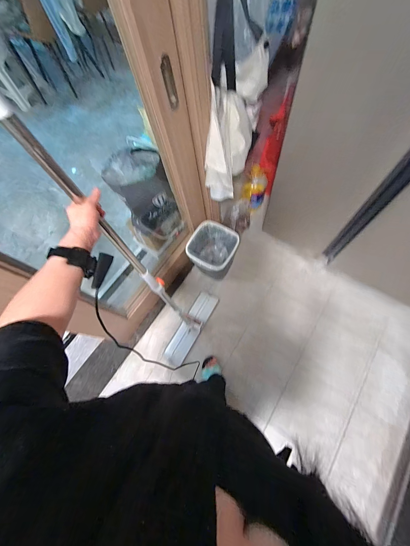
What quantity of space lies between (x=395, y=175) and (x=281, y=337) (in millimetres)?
892

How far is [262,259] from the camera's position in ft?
4.717

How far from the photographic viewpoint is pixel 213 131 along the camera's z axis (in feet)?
2.546

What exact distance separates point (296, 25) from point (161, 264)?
1.150 metres

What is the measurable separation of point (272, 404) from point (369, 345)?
585mm

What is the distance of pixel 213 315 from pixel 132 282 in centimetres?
53.1

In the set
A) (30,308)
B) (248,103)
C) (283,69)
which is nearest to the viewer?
(30,308)

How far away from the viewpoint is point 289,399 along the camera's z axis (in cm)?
117.7

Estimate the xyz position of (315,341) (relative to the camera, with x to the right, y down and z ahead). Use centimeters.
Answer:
(58.6, 35.4, 125.8)

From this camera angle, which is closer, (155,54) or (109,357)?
(155,54)

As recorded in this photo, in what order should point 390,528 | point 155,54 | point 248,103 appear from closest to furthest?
point 155,54 → point 248,103 → point 390,528

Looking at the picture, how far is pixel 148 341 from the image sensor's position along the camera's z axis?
1.309m

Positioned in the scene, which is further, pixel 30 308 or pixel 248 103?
pixel 248 103

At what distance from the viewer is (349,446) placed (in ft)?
3.570

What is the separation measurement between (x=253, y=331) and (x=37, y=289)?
43.68 inches

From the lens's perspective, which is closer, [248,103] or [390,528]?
[248,103]

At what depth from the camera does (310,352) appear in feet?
4.091

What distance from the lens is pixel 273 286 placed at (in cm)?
135.8

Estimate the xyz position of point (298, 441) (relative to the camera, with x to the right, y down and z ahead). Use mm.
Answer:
(420, 748, 1107)

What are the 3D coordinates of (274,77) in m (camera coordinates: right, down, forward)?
(0.370, -1.043, 1.136)

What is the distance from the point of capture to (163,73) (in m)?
0.573

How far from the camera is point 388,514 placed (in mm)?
976

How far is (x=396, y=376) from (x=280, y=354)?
0.548m
